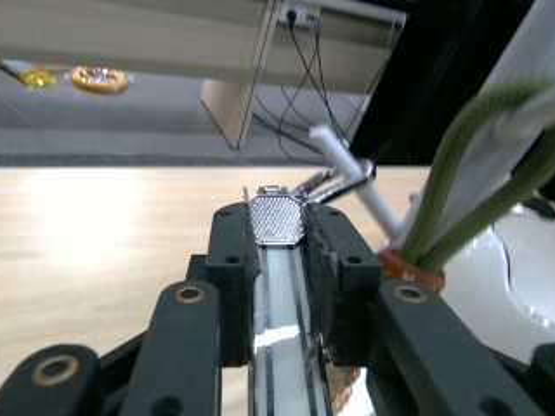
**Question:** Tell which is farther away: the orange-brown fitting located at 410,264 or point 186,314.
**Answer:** The orange-brown fitting located at 410,264.

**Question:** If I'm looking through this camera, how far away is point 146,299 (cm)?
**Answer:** Roughly 25.3cm.

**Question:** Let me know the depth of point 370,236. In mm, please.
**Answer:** Roughly 384mm.

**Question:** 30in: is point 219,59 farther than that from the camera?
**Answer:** Yep.

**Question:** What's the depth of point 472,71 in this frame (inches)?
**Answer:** Roughly 49.2in.

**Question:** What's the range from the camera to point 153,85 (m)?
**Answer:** Roughly 2.136m.

